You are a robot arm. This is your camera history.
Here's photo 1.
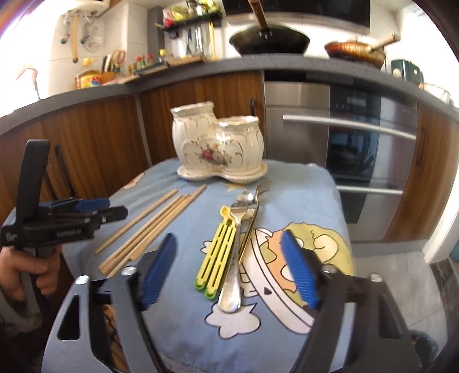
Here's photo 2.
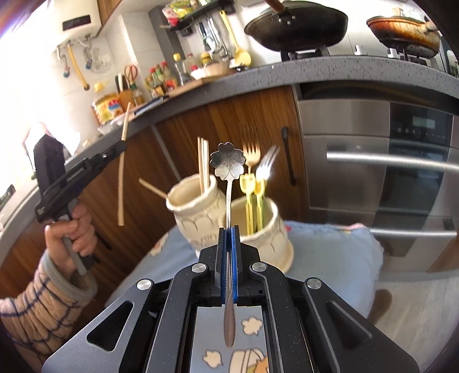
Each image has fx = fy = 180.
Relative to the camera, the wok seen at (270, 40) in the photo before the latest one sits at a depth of 477 millimeters.
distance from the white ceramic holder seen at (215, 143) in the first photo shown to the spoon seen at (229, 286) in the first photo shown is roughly 232 millimeters
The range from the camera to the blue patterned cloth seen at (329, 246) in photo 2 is 258 millimeters.
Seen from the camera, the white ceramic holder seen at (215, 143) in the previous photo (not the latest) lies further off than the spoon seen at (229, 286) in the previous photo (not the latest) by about 154 millimeters.
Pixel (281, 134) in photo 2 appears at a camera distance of 360 millimeters.
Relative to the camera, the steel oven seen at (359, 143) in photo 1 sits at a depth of 447 millimeters.
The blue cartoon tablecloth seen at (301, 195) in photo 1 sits 282 millimeters from the camera.
